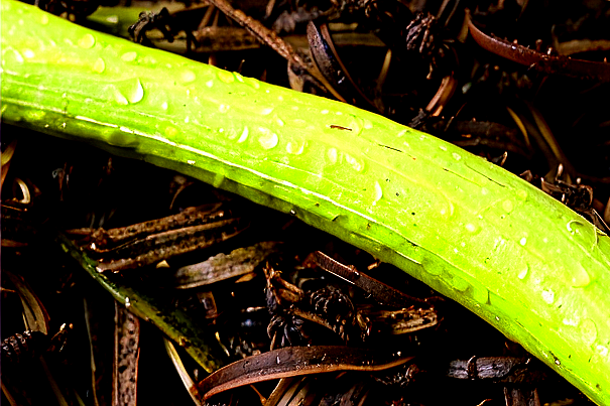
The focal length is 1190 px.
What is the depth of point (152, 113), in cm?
14.3
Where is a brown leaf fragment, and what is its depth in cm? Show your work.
Position in the image: (292, 366)
Opposite edges: (198, 384), (409, 358)
Size in pixels = sqrt((409 - 198)^2 + (384 - 358)^2) = 213 px
Real size: about 2.5 cm
Distance = focal length * real size / size in pixels = 1190 * 2.5 / 213 = 14.0 cm
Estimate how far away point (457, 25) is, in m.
0.160
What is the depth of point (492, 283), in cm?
13.2
